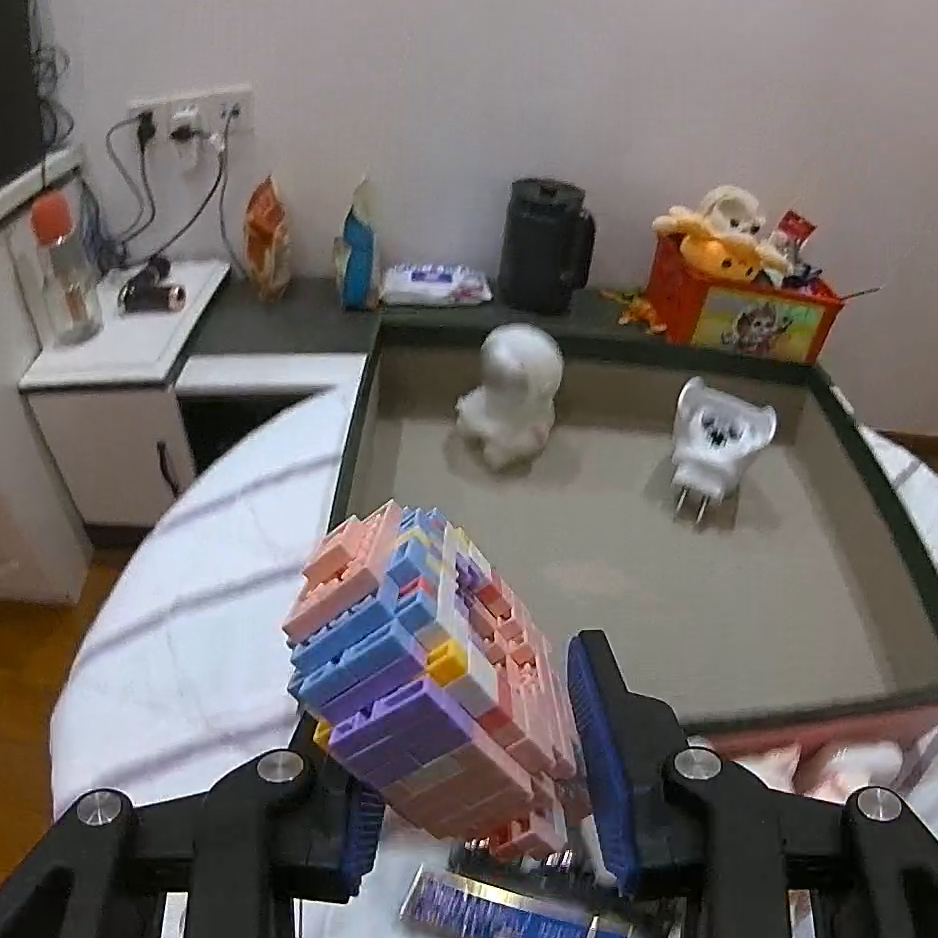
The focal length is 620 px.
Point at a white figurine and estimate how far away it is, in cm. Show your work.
Position in the image: (514, 394)
Edge pixels: (486, 467), (536, 328)
Apparent span = √((536 - 486)² + (467 - 328)²) = 148 px
True span ≈ 7.9 cm
Depth = focal length × true span / apparent span = 620 × 7.9 / 148 = 33.1 cm
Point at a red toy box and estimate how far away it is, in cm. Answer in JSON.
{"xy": [747, 304], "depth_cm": 98.0}
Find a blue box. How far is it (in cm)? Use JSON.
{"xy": [517, 919], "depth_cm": 17.4}
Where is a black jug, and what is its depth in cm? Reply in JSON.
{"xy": [544, 244], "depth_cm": 99.1}
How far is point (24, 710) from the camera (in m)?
0.857
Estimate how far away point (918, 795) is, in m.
0.212
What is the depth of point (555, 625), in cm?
27.2
